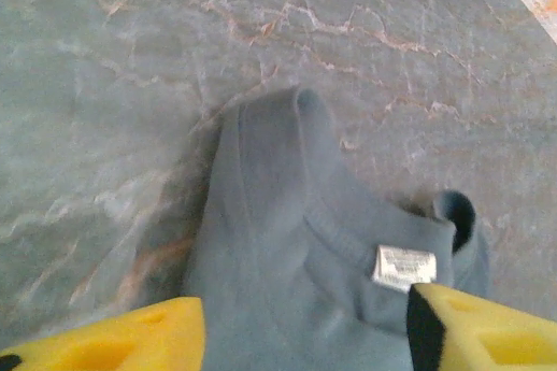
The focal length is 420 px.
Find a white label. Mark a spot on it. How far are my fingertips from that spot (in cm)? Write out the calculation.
Where the fingertips would meet: pixel (304, 305), depth ≈ 9.4 cm
White label: pixel (404, 266), depth ≈ 18.9 cm
Ahead = object depth - fingertip depth = 18.9 - 9.4 = 9.5 cm
Right of the fingertips ≈ 4.6 cm
Down from the fingertips ≈ 1.7 cm
Total distance = √(ahead² + right² + down²) = √(9.5² + 4.6² + 1.7²) = 10.7 cm
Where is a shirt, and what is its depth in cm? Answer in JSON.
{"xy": [283, 245], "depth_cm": 16.5}
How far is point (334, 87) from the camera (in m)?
0.22
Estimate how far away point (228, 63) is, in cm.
17.7
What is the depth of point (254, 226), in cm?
15.5
